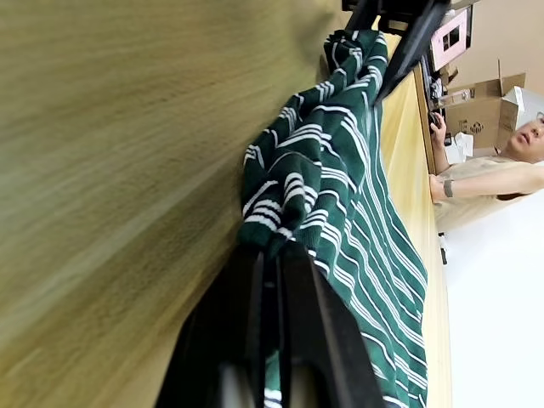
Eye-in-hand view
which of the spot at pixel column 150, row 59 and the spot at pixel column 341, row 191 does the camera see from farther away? The farther one is the spot at pixel column 341, row 191.
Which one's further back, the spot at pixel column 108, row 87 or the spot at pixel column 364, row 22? The spot at pixel column 364, row 22, I'd say.
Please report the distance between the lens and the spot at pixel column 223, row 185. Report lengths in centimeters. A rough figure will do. 10 centimeters from the camera.
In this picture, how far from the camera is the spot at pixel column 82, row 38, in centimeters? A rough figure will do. Estimated at 6 centimeters.
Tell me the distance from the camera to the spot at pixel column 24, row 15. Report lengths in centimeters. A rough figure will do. Looks like 5 centimeters.
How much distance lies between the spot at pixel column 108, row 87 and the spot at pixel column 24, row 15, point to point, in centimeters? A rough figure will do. Estimated: 2 centimeters.
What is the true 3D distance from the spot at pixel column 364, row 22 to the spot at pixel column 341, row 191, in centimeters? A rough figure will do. About 15 centimeters, straight-line.
